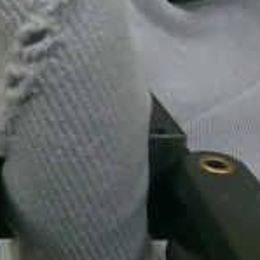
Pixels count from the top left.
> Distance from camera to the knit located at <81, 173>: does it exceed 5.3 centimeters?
yes
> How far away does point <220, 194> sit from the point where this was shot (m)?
0.072 meters or so.
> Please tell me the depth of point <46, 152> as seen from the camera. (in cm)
Maybe 6.5 centimeters.
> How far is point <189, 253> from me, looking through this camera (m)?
Point <189, 253> sits about 0.074 meters away.
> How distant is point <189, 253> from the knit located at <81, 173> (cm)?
Close to 2.5 centimeters.
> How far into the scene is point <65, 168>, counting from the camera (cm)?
Maybe 6.7 centimeters.
